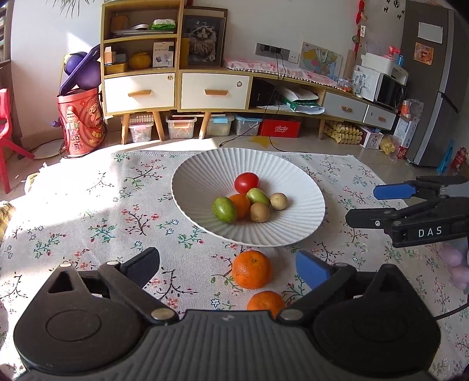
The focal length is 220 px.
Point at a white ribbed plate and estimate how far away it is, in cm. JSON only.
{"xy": [205, 170], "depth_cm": 33.2}
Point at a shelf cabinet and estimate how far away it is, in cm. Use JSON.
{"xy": [176, 88], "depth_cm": 97.9}
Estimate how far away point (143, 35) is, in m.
0.76
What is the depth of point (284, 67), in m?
1.12
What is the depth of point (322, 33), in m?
1.15
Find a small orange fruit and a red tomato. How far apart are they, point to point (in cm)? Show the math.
Small orange fruit: pixel (240, 205), depth ≈ 27.4 cm
Red tomato: pixel (246, 182), depth ≈ 31.5 cm
Difference in the image plane ≈ 3.4 cm
Depth difference = 31.5 - 27.4 = 4.1 cm
Distance = √(difference in the image plane² + depth difference²) = √(3.4² + 4.1²) = 5.3 cm
